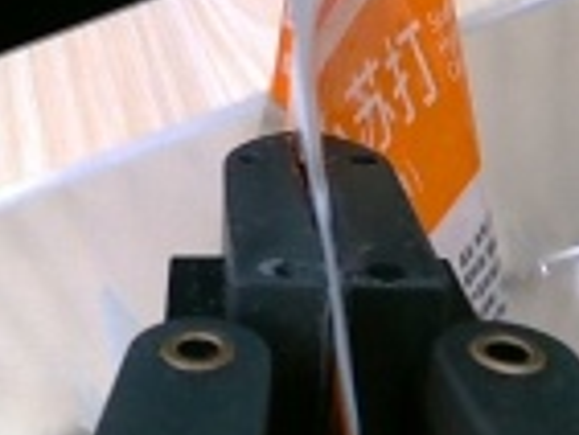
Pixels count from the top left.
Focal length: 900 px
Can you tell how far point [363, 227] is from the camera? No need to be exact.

~9 centimeters

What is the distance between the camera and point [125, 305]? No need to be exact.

~22 centimeters

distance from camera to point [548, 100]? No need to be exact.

~22 centimeters

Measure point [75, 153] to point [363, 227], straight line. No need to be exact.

~25 centimeters

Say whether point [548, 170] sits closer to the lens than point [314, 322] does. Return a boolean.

false

